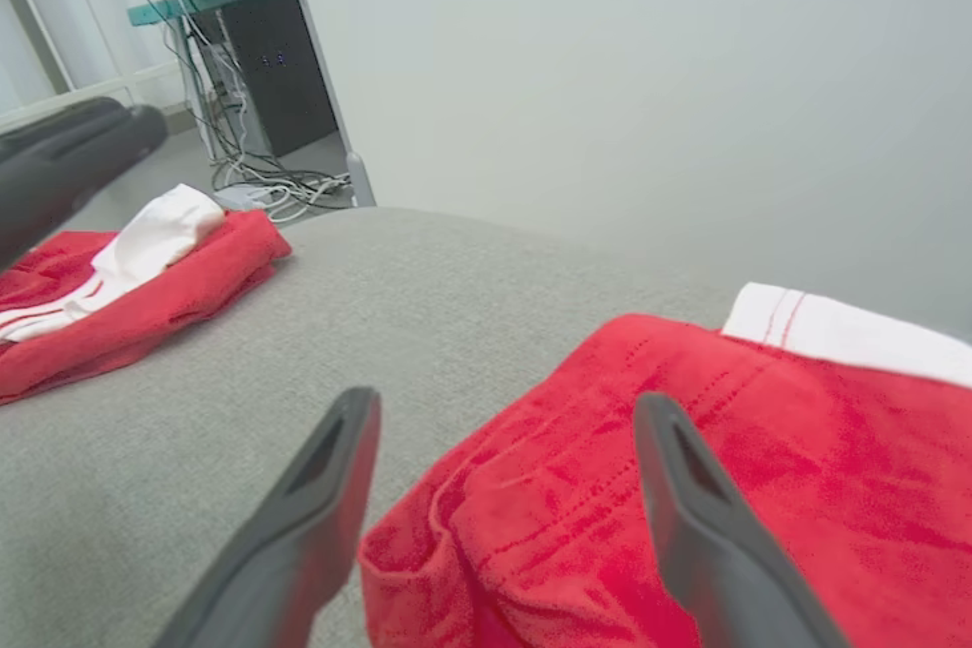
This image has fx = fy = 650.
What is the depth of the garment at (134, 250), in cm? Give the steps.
Real size: about 14.1 cm
Endpoints: (3, 342), (211, 198)
Size in the image = sqrt((211 - 3)^2 + (342 - 198)^2) = 253 px
Distance from the camera = focal length * real size / size in the image = 650 * 14.1 / 253 = 36.2 cm
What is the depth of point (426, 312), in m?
0.345
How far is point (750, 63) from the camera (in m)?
0.547
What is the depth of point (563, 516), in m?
0.139
